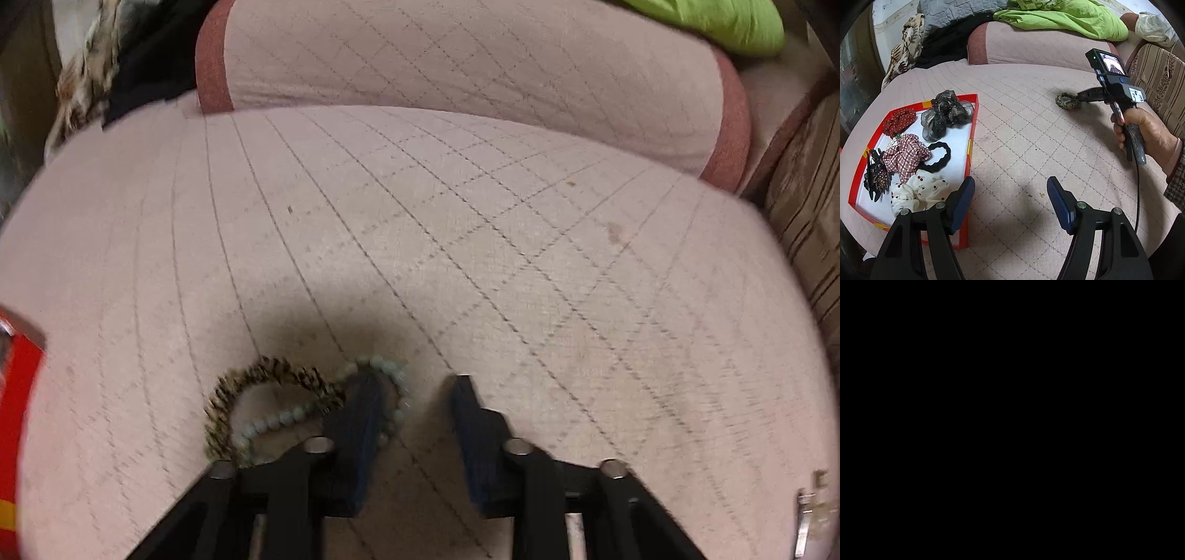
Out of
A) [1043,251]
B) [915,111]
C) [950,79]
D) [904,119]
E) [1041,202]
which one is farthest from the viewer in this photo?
[950,79]

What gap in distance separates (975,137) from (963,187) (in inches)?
5.20

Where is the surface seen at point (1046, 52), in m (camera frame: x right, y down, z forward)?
(0.154, -0.399, 0.460)

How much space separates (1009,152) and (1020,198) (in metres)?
0.072

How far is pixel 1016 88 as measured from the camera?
1.052ft

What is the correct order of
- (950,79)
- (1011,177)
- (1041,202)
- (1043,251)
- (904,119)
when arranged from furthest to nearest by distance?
(950,79), (904,119), (1011,177), (1041,202), (1043,251)

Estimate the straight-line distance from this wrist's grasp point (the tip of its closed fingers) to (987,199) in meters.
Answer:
0.050

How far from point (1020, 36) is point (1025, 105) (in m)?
0.399

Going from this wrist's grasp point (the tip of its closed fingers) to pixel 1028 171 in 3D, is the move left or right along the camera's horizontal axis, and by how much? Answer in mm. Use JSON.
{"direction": "right", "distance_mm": 23}

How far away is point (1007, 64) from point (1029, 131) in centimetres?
39.8

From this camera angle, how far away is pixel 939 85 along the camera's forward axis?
14.11 inches

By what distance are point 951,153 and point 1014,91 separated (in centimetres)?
21.5

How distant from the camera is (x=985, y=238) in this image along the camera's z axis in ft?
0.393

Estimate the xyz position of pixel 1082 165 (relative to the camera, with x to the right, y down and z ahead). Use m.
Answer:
(0.111, 0.033, 0.184)

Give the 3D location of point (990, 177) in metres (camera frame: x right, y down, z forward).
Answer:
(-0.028, 0.044, 0.172)

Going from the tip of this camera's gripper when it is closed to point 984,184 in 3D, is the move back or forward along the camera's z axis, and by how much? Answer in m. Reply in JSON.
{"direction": "forward", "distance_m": 0.034}

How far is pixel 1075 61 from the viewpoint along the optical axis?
1.550ft

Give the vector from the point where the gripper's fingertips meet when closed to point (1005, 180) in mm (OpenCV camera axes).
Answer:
(-7, 13, 38)

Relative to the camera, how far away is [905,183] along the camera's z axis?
0.385 feet

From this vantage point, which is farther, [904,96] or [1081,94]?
[904,96]

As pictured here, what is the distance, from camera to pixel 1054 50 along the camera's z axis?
0.449 m

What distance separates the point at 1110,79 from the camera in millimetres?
148

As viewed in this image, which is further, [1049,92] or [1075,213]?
[1049,92]

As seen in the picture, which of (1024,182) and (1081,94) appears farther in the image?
(1081,94)

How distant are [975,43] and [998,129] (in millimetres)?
496

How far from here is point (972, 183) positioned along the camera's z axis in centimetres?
10.9

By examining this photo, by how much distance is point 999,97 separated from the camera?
0.296 meters
